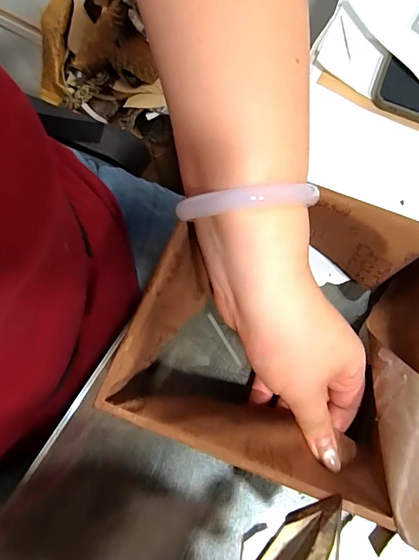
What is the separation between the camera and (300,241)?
0.731 feet

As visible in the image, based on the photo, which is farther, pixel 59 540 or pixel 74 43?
pixel 74 43

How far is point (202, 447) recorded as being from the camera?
243 mm

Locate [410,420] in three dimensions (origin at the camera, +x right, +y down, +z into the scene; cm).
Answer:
(11.8, 7.9, 23.4)

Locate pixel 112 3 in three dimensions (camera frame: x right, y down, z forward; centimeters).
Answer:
(-18.8, -54.3, 76.0)

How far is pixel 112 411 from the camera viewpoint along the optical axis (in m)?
0.250

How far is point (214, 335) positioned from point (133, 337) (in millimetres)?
94

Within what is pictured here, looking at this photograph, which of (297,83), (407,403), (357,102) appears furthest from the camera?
(357,102)

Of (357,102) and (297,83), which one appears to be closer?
(297,83)

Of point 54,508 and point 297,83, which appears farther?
point 54,508

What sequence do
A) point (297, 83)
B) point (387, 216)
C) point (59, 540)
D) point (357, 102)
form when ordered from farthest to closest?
1. point (357, 102)
2. point (59, 540)
3. point (387, 216)
4. point (297, 83)

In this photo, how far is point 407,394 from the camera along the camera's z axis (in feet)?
0.782

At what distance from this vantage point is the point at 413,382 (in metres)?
0.238

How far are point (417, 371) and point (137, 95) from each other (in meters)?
0.711

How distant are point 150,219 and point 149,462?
281mm

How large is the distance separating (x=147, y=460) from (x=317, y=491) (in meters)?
0.138

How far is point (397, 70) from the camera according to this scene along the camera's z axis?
1.189 ft

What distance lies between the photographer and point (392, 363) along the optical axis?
0.250 m

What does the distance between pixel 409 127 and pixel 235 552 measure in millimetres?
379

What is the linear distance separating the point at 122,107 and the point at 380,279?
0.665m

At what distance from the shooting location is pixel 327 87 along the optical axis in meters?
0.375

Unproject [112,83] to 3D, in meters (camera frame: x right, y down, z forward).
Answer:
(-0.187, -0.391, 0.785)

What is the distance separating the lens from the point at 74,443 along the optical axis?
327mm
